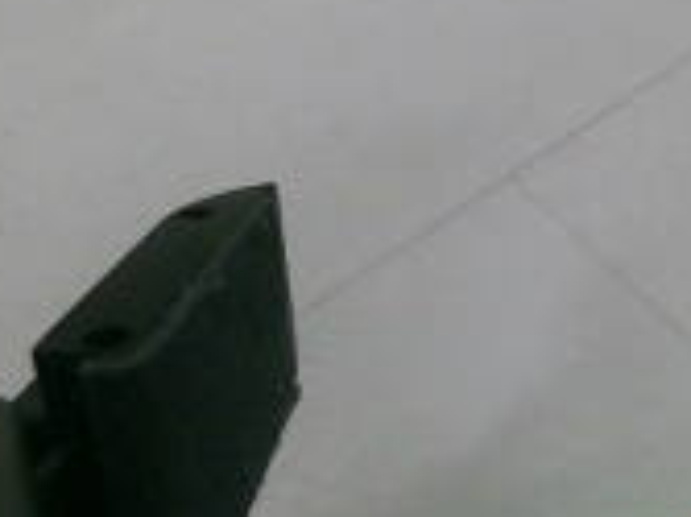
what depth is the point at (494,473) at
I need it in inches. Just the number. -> 6
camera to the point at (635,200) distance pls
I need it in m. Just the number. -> 0.17
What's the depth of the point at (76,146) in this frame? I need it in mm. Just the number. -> 195
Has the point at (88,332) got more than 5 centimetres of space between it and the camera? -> Yep.
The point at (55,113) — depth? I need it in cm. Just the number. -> 20
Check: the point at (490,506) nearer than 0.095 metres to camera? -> Nope.
